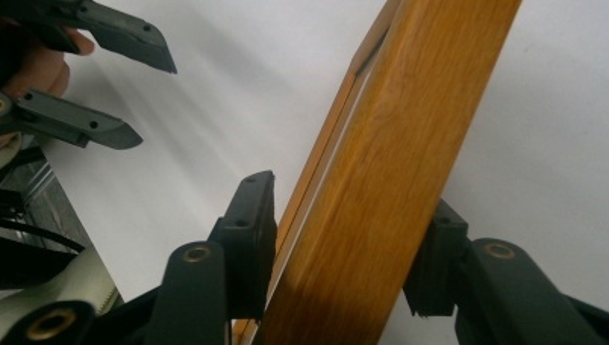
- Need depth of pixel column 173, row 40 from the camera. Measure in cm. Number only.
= 24.4
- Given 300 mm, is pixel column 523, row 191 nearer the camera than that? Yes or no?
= yes
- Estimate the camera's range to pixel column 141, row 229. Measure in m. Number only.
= 0.220
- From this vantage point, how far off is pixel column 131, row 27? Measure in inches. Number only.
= 6.1
